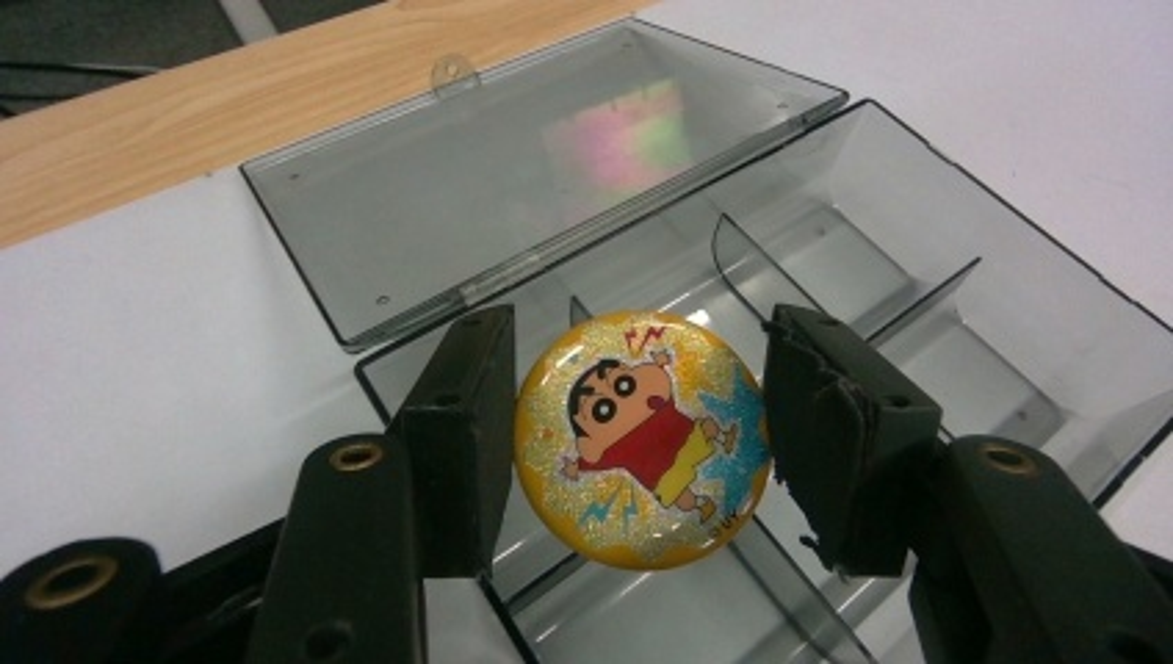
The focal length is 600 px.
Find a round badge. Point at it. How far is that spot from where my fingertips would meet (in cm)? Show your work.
Where the fingertips would meet: at (640, 343), depth ≈ 11.2 cm
Round badge: at (640, 452), depth ≈ 8.9 cm
Ahead = object depth - fingertip depth = 8.9 - 11.2 = -2.3 cm
Right of the fingertips ≈ -0.2 cm
Down from the fingertips ≈ 1.6 cm
Distance = √(ahead² + right² + down²) = √((-2.3)² + (-0.2)² + 1.6²) = 2.8 cm
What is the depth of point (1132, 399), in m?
0.180
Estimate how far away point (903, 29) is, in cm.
29.7
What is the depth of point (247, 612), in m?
0.062
